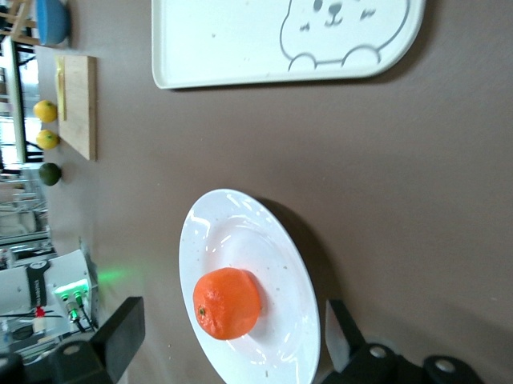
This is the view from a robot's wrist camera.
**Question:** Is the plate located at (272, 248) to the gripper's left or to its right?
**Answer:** right

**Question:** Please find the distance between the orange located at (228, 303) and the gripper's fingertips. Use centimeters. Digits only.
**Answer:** 15.2

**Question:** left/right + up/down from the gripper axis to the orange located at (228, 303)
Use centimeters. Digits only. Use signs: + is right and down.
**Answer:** -1.7, 6.6

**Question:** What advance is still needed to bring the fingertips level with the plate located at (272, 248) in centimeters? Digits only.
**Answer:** 14.6

